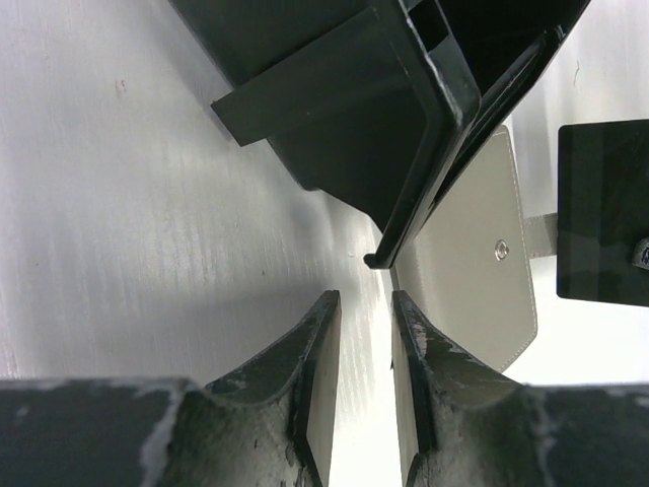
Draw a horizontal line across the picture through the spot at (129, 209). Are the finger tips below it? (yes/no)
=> Yes
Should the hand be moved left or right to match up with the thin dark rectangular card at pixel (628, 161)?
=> Right
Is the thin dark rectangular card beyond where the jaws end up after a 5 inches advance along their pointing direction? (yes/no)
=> No
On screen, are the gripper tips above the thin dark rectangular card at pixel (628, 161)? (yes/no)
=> No
